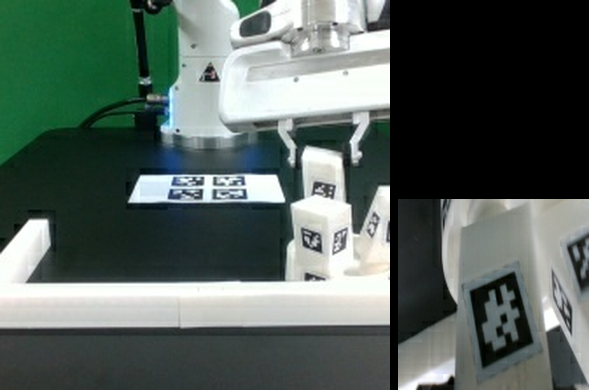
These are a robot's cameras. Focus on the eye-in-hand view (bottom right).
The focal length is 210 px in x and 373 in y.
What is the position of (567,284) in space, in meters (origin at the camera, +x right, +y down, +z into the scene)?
(0.042, -0.003, 0.120)

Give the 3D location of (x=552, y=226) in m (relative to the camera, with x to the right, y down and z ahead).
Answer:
(0.038, -0.025, 0.136)

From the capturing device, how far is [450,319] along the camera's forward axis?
220mm

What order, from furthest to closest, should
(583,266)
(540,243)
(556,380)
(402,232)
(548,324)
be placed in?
(556,380) > (548,324) > (402,232) > (540,243) > (583,266)

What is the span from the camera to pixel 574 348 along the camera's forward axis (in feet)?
0.436

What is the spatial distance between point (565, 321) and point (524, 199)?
60mm

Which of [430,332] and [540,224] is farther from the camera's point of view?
[430,332]

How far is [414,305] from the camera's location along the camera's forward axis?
207mm

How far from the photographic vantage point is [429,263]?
0.185 m

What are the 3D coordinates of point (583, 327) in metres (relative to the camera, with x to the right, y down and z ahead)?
(0.048, 0.010, 0.114)

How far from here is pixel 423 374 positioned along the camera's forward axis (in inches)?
8.15

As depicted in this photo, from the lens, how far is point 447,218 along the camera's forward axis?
0.104 metres

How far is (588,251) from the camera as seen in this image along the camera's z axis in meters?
0.122

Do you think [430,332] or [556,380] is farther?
[556,380]

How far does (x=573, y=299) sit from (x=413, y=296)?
14.8cm

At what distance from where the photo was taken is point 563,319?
0.461 feet

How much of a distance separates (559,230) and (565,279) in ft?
0.071

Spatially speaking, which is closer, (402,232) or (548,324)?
(402,232)

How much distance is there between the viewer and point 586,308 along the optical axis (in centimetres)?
11.1

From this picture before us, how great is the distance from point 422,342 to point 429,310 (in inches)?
0.87

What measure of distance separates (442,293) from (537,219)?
0.106 metres

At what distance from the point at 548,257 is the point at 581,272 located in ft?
0.073

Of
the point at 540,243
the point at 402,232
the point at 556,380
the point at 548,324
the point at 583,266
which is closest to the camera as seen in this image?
the point at 583,266
